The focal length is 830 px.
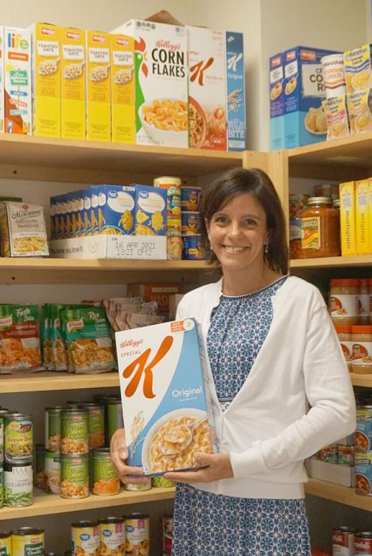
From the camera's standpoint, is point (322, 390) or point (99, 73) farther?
point (99, 73)

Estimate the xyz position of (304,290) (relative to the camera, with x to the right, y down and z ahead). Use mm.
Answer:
(289, 30, 2029)

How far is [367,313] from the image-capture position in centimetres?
256

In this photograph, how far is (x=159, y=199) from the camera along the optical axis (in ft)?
8.34

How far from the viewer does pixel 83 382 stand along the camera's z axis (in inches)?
97.6

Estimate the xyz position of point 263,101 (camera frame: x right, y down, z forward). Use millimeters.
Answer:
(263, -599, 2842)

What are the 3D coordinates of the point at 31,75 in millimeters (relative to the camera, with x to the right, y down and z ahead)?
(-449, -591, 2431)

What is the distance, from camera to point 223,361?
79.9 inches

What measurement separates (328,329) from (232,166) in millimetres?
1046

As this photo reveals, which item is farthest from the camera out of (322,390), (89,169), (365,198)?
(89,169)

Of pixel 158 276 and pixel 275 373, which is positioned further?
pixel 158 276

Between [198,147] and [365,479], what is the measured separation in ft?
3.81

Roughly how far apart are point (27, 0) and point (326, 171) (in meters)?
1.17

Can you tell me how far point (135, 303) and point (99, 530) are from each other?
2.50 ft

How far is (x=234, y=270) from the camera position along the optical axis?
206cm

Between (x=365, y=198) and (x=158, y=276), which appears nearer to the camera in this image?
(x=365, y=198)

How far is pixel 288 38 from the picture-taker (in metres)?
2.88

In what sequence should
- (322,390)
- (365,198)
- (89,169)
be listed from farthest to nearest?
1. (89,169)
2. (365,198)
3. (322,390)

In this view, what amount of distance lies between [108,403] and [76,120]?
2.97 feet

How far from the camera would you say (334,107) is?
253cm

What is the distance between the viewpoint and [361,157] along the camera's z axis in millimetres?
2660

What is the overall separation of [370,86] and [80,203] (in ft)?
3.06

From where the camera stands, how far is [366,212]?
7.89ft
